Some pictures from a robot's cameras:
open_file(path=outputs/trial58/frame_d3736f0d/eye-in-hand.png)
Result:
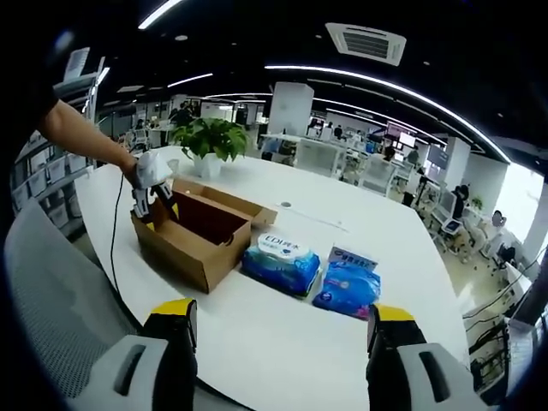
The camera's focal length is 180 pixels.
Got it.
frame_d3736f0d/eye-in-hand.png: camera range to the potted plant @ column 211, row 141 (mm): 707
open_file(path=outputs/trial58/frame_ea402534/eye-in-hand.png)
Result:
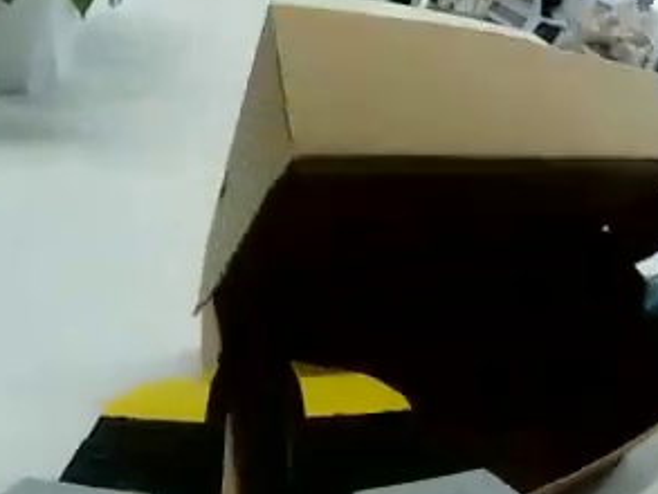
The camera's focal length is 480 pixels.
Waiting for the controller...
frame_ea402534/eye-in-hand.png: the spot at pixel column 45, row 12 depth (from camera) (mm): 387
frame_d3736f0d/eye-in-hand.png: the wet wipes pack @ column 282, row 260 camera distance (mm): 330
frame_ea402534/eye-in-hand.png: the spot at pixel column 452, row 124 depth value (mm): 90
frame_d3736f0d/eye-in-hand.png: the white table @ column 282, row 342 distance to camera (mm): 249
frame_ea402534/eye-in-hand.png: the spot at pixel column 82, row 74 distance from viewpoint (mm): 495
